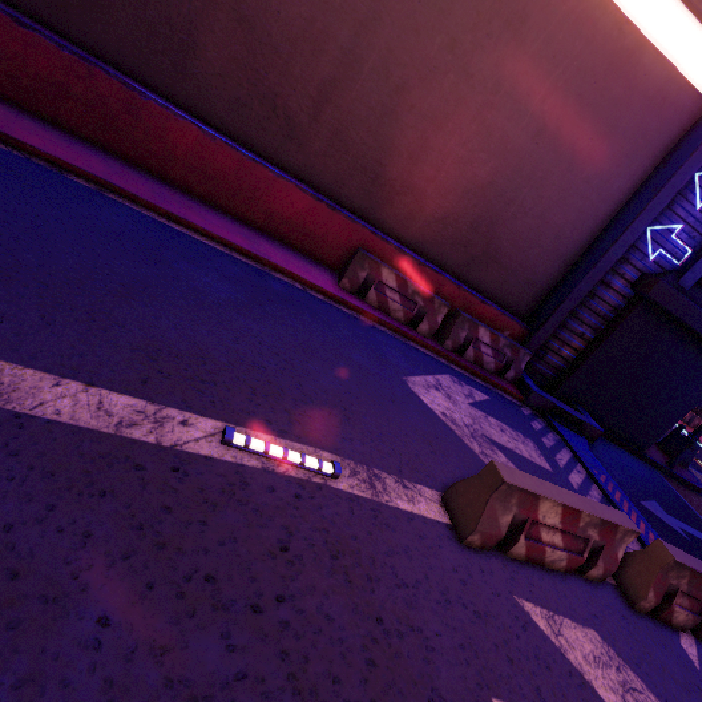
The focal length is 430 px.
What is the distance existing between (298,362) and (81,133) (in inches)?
239

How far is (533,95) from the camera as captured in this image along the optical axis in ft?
30.6

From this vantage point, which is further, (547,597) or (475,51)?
(475,51)

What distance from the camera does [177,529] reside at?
2837mm

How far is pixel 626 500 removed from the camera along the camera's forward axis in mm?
8534

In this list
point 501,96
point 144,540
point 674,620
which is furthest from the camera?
point 501,96

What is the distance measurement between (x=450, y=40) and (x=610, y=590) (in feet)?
32.6

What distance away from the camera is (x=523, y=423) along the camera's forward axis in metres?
9.14

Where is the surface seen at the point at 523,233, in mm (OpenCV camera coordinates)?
(4384, -2990, 10783)

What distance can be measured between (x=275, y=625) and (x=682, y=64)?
13.4m

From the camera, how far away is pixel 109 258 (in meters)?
5.15

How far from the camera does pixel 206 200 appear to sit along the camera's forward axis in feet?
28.6

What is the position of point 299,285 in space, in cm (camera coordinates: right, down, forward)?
(-99, -128, 829)

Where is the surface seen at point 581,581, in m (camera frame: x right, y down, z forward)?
(2.81, 2.81, 5.18)

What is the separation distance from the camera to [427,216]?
33.9 ft

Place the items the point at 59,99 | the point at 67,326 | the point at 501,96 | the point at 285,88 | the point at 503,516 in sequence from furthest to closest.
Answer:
the point at 501,96, the point at 285,88, the point at 59,99, the point at 503,516, the point at 67,326

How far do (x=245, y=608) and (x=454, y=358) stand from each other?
7853 mm

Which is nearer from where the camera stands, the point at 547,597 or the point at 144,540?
the point at 144,540

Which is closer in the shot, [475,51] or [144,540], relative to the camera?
[144,540]

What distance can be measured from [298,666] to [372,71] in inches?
385

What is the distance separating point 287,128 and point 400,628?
895cm

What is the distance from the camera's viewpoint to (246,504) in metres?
3.32

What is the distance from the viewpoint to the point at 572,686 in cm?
368
